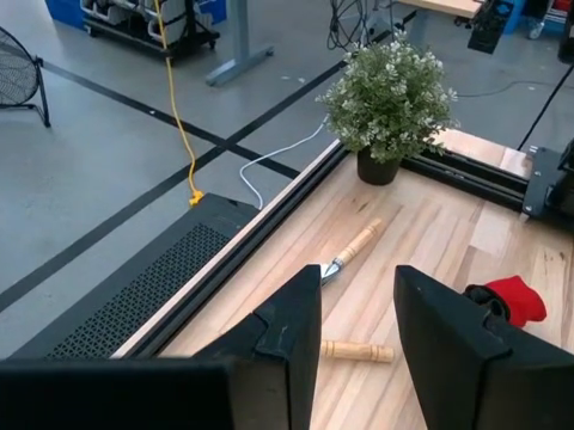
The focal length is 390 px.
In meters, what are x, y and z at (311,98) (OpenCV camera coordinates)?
(0.169, -0.780, 2.592)

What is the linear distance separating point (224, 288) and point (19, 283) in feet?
4.555

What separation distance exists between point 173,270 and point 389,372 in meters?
0.441

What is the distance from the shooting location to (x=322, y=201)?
608 mm

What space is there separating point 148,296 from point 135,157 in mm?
1595

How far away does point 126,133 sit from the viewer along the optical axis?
2257 mm

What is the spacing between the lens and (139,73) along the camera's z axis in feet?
9.111

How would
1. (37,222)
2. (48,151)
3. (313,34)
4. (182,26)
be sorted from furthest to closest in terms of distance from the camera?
(313,34) → (182,26) → (48,151) → (37,222)

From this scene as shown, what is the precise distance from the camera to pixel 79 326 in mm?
636

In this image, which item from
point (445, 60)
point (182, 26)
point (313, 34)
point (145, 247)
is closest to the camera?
point (145, 247)

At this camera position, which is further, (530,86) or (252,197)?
(530,86)

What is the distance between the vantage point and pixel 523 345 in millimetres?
58

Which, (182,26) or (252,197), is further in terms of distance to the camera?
(182,26)

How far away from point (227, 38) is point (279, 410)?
3557 mm

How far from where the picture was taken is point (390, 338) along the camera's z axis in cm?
43.9

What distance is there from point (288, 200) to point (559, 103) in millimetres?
2926

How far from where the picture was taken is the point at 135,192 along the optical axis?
1.902 metres

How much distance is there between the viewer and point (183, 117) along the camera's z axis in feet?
7.819

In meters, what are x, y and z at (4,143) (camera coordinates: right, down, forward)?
(-1.470, -0.372, 2.163)

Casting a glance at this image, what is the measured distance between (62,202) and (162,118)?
30.95 inches

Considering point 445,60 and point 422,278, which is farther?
point 445,60

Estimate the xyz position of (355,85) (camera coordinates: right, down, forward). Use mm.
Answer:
(94, -177, 521)

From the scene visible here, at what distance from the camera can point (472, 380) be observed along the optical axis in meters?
0.058
